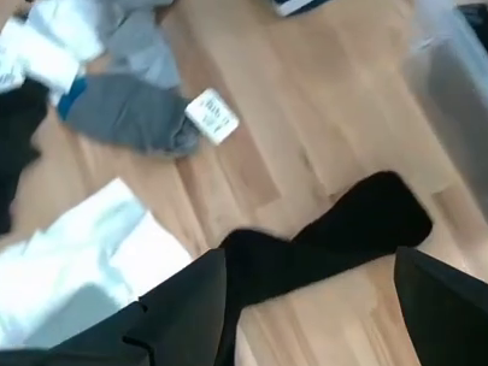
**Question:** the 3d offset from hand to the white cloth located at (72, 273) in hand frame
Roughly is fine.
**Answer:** left: 21 cm, then down: 14 cm, then forward: 22 cm

